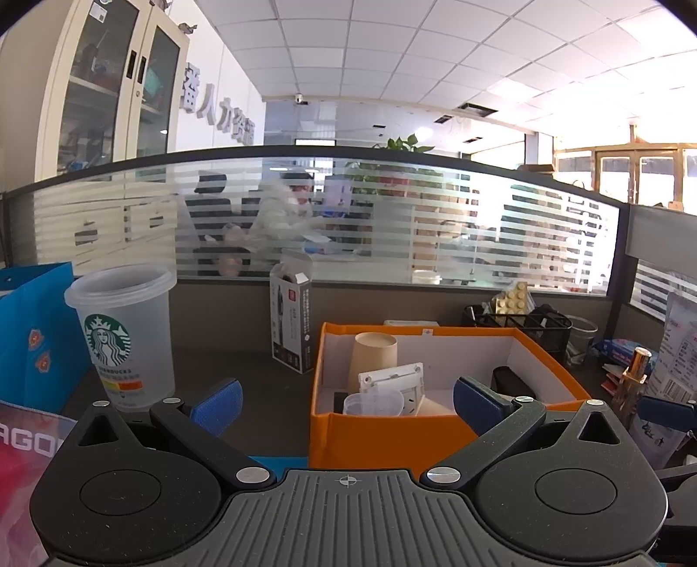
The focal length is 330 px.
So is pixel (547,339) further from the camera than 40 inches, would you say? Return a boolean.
False

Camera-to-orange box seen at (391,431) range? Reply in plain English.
Approximately 9.7 inches.

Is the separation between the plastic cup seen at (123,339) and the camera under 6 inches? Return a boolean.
False

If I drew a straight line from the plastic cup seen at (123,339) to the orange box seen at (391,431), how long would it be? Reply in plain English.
approx 12.3 inches

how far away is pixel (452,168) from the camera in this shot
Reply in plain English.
Approximately 18.8 inches.

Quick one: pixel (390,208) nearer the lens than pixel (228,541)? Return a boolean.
False

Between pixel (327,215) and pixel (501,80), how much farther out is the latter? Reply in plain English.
by 92.3 inches

